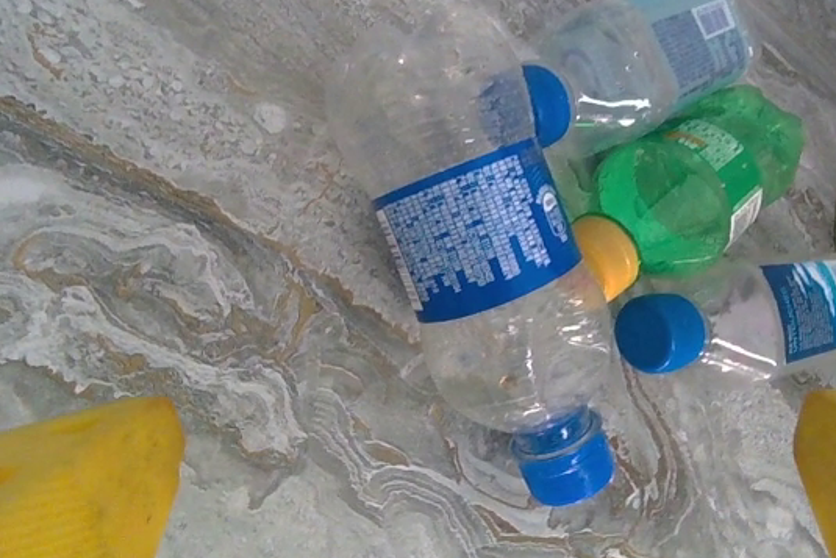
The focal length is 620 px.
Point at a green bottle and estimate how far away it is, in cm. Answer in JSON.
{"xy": [682, 189], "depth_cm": 23.5}
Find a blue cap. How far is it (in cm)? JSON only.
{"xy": [661, 330], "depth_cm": 23.0}
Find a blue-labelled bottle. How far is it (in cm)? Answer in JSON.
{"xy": [428, 110], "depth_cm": 17.3}
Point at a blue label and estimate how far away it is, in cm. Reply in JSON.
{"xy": [477, 232], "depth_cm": 17.2}
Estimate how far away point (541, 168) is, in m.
0.188
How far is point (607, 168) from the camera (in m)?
0.254
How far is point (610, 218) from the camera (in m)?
0.227
